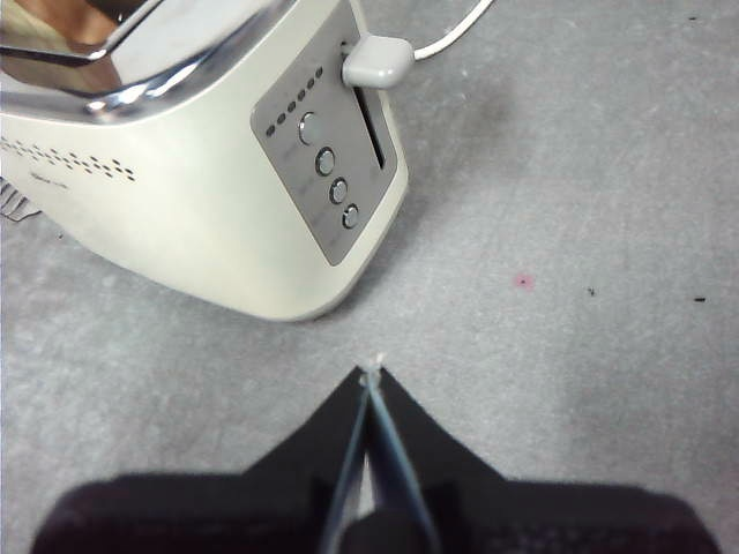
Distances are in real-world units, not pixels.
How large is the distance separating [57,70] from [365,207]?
155mm

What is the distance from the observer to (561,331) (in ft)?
0.934

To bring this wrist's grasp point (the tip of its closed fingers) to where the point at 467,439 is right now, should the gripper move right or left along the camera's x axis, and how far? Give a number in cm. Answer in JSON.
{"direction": "right", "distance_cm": 4.5}

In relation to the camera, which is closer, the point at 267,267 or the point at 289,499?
the point at 289,499

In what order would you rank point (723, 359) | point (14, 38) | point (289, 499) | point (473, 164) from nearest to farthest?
1. point (289, 499)
2. point (14, 38)
3. point (723, 359)
4. point (473, 164)

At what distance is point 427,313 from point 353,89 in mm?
134

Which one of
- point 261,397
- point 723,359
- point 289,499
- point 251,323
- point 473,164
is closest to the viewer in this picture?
point 289,499

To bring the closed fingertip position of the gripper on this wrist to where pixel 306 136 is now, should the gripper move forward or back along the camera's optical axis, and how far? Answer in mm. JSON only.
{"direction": "forward", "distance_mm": 101}

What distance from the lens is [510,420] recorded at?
26.7cm

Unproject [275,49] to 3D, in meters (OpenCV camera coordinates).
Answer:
(-0.040, -0.089, 0.205)

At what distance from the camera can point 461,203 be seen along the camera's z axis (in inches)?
13.81

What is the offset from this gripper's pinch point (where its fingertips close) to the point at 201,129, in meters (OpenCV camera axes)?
(-0.067, -0.081, 0.063)

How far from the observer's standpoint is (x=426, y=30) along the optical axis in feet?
1.538

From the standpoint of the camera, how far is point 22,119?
8.48 inches

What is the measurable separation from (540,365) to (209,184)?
0.619 feet

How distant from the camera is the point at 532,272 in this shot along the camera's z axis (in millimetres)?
308

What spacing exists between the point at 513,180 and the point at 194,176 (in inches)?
8.54

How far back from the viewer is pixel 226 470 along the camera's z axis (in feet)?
0.958

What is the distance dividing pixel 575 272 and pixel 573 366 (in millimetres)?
58

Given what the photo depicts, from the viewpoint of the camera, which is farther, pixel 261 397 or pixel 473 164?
pixel 473 164

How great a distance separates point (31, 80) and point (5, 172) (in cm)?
12.6

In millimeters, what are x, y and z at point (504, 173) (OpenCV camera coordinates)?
(85, -69, 355)

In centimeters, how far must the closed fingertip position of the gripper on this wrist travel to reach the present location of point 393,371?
16.7

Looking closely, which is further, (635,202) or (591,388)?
(635,202)

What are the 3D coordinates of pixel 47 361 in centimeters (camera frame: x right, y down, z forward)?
(-23.3, 6.1, 36.9)

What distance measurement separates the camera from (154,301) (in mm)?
374

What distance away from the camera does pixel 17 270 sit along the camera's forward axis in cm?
43.1
